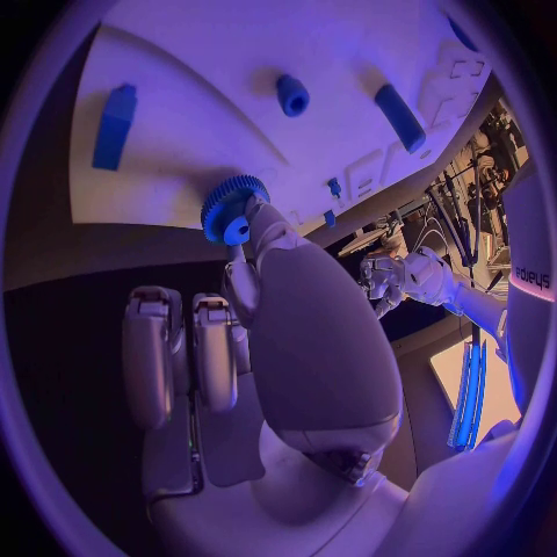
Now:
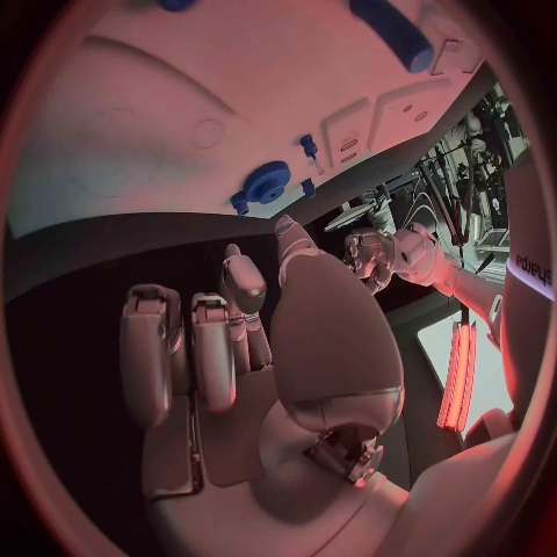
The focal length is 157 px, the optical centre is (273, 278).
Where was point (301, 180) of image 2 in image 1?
[323, 211]
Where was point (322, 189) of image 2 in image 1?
[340, 219]
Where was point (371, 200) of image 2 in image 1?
[384, 225]
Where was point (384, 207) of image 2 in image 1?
[397, 231]
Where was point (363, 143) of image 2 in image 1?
[377, 181]
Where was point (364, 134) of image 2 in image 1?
[378, 174]
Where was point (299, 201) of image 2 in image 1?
[321, 228]
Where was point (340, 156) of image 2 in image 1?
[358, 192]
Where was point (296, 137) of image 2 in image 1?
[325, 180]
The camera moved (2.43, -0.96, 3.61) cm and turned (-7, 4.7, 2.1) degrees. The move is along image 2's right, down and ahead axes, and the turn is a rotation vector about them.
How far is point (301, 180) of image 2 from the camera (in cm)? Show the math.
Same point in image 1: (323, 211)
Lens distortion: too large to triangulate
Estimated depth ≈ 23.0 cm
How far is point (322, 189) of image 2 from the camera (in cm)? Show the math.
Same point in image 1: (340, 219)
Lens distortion: too large to triangulate
Estimated depth ≈ 31.9 cm
